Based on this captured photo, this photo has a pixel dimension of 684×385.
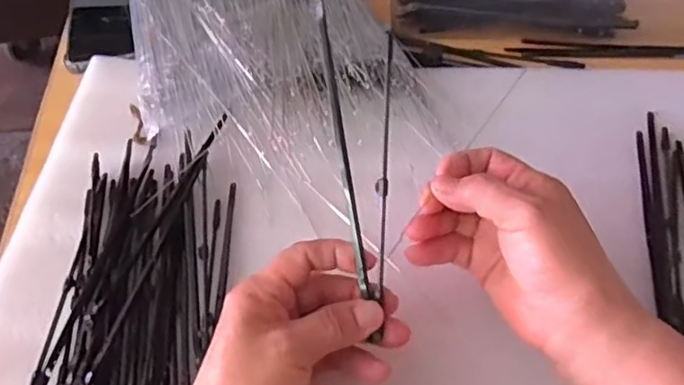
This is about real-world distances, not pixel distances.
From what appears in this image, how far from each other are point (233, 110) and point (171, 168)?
0.213ft

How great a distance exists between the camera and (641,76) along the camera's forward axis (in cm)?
50.8

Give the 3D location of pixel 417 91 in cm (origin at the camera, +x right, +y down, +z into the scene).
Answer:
(5.6, -7.9, 47.3)

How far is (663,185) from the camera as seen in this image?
0.444 m

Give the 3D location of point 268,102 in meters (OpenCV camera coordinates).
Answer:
(-0.057, -0.069, 0.453)

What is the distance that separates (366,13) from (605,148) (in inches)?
8.48

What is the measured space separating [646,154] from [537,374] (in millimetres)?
189

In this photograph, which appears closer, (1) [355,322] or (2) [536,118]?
(1) [355,322]

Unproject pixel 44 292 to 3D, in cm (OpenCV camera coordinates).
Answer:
(-19.9, 6.7, 39.4)

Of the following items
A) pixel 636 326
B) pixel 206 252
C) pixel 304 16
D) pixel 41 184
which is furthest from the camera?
pixel 304 16

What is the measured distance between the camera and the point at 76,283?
388mm

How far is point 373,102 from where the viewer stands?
17.74 inches

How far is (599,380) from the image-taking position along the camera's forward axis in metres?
0.319

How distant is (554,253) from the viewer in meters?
0.321

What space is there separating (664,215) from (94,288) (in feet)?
1.237

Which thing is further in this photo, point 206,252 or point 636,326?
point 206,252

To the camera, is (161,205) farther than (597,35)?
No

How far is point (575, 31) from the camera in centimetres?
54.9

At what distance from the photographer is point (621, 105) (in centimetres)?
48.9

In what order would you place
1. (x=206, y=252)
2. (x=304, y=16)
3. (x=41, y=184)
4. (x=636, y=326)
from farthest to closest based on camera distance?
(x=304, y=16) > (x=41, y=184) > (x=206, y=252) > (x=636, y=326)

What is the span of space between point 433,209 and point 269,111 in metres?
0.156

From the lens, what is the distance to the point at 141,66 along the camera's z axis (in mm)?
490

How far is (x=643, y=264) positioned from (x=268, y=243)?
0.790 ft
